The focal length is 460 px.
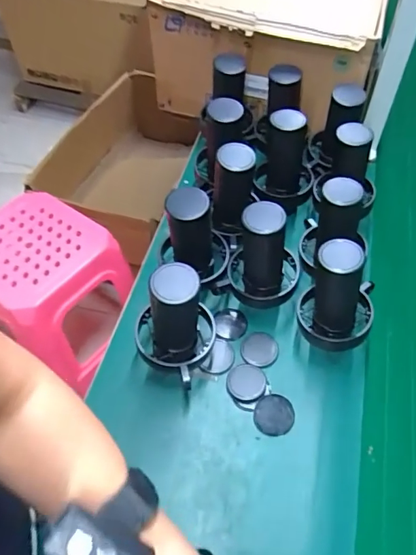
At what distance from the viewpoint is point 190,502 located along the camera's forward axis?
50.9 cm

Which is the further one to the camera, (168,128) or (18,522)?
(168,128)

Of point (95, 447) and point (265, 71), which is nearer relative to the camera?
point (95, 447)

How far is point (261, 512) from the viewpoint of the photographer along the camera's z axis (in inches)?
19.74

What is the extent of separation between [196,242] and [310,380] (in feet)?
0.789

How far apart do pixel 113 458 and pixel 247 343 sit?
300 mm

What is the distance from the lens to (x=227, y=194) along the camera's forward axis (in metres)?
0.659

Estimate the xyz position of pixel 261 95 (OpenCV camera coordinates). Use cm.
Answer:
(10.3, -34.0, 86.1)

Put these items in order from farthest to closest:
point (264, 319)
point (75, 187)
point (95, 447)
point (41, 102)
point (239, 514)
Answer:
point (41, 102) → point (75, 187) → point (264, 319) → point (239, 514) → point (95, 447)

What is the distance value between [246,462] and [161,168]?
1375 millimetres

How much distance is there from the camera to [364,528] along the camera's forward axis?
95.5cm

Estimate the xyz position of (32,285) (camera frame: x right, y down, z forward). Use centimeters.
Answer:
(-37.9, 1.8, 104.0)

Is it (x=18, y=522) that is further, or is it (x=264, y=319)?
(x=264, y=319)

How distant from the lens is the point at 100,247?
1095 millimetres

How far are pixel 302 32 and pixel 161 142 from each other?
1.101m

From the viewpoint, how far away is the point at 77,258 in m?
1.073

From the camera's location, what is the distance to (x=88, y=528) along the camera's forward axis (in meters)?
0.307

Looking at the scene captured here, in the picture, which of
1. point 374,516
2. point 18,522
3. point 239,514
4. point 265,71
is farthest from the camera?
point 374,516

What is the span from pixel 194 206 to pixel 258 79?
400 millimetres

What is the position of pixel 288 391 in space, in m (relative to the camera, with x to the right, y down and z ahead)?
(0.108, 0.152, 0.596)

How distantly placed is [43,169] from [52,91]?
413mm

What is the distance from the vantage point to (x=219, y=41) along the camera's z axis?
784 mm

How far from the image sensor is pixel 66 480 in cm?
33.0
